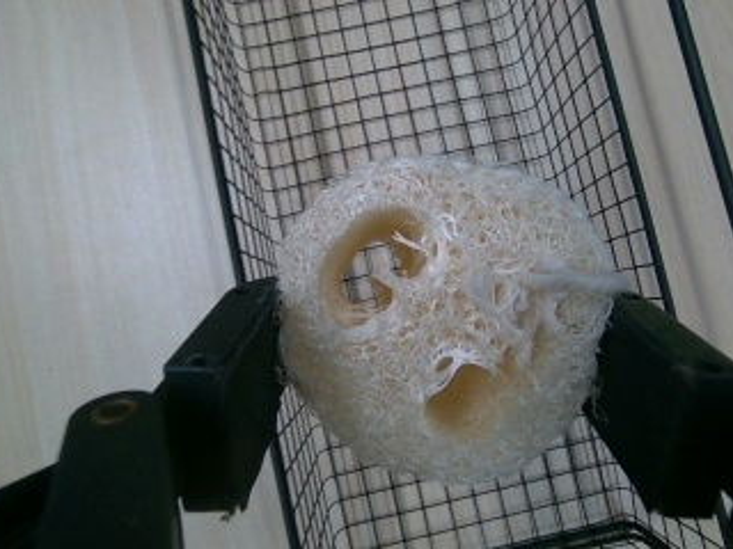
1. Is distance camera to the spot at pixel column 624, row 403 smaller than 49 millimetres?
No
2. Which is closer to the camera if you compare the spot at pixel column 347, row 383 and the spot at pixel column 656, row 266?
The spot at pixel column 347, row 383
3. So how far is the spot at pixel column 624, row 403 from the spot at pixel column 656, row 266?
122 millimetres
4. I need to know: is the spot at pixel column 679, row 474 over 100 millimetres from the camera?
No
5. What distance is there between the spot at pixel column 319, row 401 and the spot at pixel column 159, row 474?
34 millimetres
